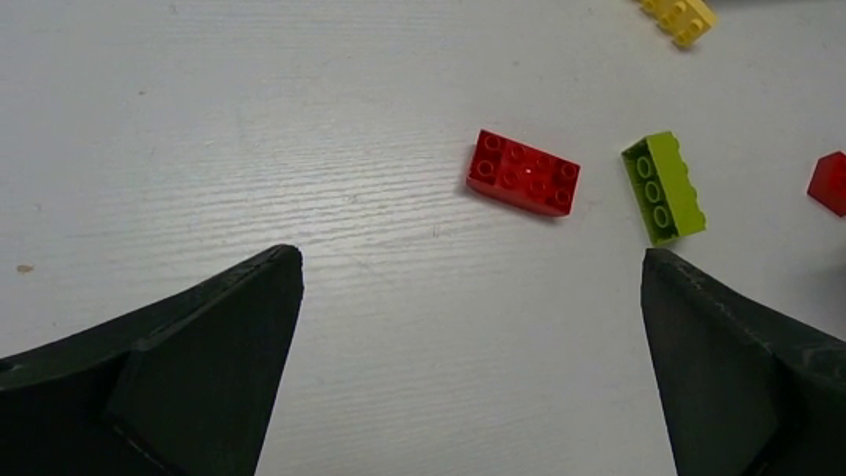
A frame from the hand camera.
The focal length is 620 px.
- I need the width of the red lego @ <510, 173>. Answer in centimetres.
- about 3.5cm
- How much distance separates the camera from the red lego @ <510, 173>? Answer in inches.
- about 13.8in
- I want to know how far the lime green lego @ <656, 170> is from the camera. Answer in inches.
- about 14.6in
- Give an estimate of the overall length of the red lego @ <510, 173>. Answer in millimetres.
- about 62mm
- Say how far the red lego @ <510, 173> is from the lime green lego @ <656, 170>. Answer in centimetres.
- about 9.2cm
